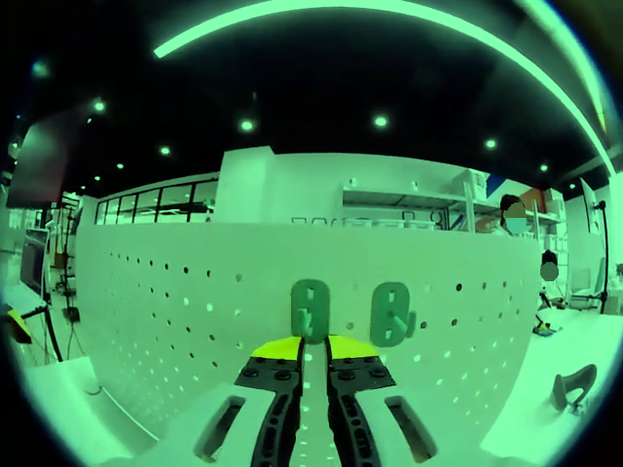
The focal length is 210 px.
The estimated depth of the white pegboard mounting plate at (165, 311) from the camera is 0.14 metres.
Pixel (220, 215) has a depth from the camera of 2.48 metres.
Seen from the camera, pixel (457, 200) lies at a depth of 1.90 metres.
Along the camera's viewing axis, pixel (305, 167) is 2.69 metres out.
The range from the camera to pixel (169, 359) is 0.14 metres.
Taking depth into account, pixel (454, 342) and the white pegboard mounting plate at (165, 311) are 0.24 metres apart.
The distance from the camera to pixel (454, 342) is 0.11 metres.
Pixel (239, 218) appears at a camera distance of 2.44 metres.
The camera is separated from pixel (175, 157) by 3.20 metres.
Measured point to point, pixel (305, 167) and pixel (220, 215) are 1.30 metres apart.
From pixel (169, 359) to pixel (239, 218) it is 2.46 metres.
